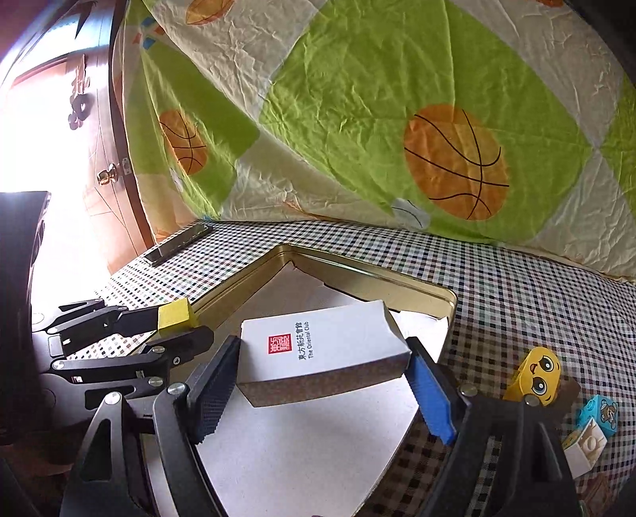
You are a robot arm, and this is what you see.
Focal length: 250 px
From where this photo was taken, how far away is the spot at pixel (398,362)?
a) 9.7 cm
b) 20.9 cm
a
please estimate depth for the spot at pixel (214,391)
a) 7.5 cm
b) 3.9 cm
a
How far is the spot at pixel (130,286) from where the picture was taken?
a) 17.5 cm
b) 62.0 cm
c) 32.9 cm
c
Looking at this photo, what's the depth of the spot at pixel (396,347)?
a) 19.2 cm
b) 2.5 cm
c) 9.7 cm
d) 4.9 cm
c
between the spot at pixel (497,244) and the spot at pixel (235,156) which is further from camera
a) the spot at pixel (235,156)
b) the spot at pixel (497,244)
a
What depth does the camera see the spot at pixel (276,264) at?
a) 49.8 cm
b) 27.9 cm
b
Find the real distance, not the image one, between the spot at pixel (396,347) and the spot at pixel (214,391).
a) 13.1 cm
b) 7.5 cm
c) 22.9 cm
b
